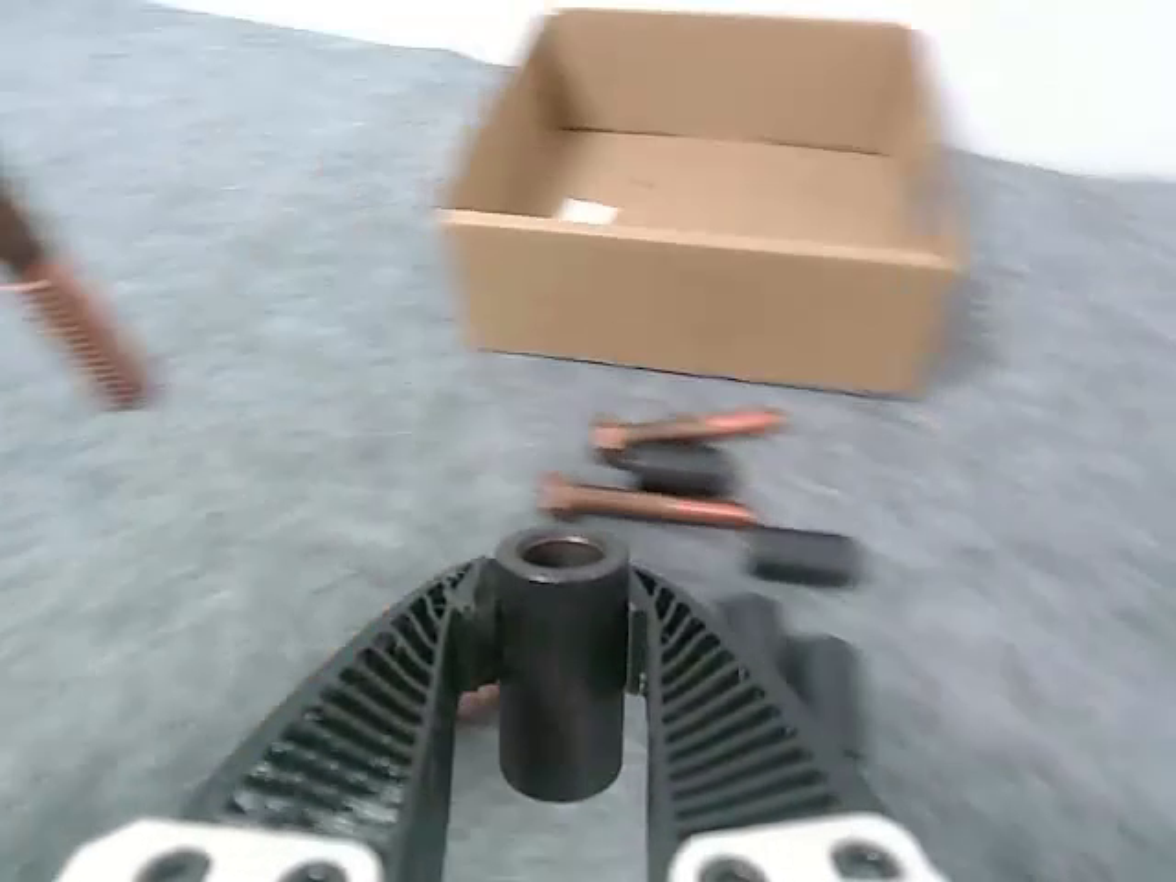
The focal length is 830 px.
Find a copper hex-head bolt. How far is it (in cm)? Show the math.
Position in the image: (614, 436)
Edges: (592, 438), (779, 427)
Apparent size = sqrt((779 - 592)**2 + (438 - 427)**2) = 187 px
Real size ~ 7.6 cm
Depth = focal length * real size / apparent size = 830 * 7.6 / 187 = 33.7 cm
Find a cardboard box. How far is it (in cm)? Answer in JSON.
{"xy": [691, 193], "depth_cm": 42.6}
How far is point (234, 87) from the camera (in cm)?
51.4
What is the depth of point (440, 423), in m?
0.335
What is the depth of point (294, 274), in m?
0.396
